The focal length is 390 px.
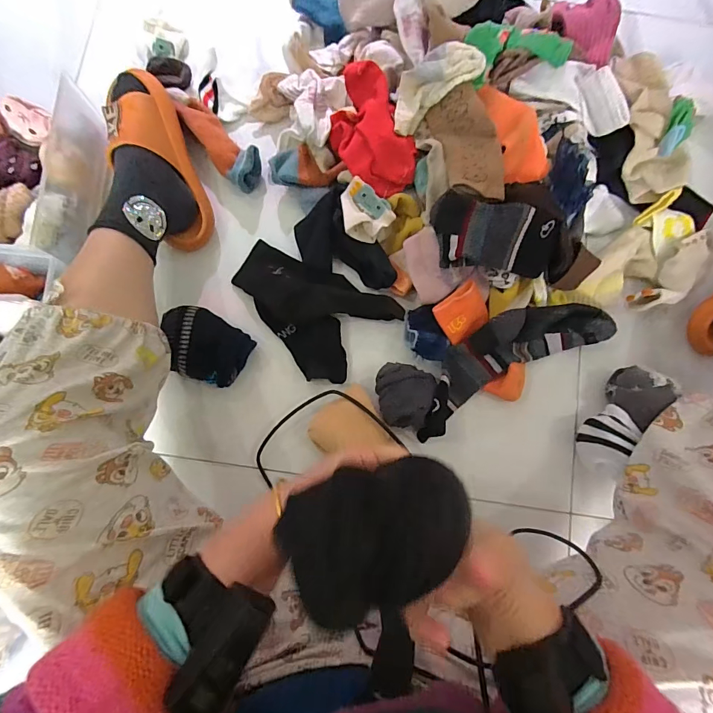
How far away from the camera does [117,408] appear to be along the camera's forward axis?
36.5cm

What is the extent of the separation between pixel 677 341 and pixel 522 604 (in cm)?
49.0

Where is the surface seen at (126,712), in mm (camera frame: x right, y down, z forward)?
(-129, 200, 221)

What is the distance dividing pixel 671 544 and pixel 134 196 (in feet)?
2.270

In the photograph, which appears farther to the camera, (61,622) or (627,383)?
(627,383)

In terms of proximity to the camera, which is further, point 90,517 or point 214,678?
point 90,517

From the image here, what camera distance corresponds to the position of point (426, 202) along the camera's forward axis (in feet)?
1.686

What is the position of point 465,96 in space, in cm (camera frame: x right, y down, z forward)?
(13.4, -32.1, 48.7)

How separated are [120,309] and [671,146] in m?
0.692

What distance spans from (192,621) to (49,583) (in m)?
0.120

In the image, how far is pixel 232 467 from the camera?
1.704 ft

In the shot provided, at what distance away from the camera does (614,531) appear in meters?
0.451

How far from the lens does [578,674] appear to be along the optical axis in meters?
0.245

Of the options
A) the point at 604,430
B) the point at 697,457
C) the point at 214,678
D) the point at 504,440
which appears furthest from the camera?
the point at 504,440

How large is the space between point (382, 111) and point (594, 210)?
0.335 metres

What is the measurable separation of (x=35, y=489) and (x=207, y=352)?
24.4 centimetres

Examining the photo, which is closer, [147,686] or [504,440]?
[147,686]

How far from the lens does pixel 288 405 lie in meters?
0.536

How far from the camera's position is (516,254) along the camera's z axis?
19.21 inches

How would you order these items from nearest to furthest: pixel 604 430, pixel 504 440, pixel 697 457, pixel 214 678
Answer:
pixel 214 678
pixel 697 457
pixel 604 430
pixel 504 440

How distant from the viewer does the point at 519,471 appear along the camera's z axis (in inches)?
21.43

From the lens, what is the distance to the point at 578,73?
0.533m

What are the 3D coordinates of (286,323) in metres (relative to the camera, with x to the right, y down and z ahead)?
(-0.097, -0.046, 0.548)
